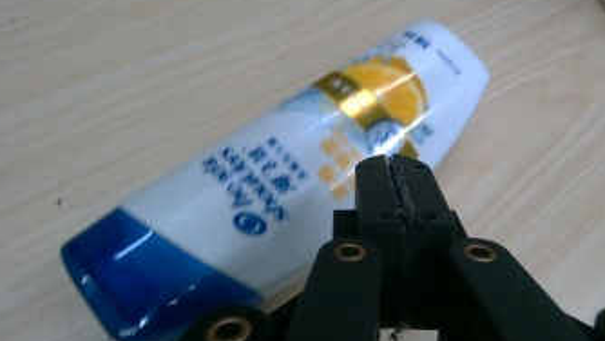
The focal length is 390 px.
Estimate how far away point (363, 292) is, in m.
0.060
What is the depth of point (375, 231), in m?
0.077
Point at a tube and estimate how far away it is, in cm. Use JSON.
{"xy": [334, 126], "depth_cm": 14.3}
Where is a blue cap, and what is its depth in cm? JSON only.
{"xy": [140, 278], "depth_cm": 11.4}
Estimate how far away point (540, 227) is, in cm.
17.2
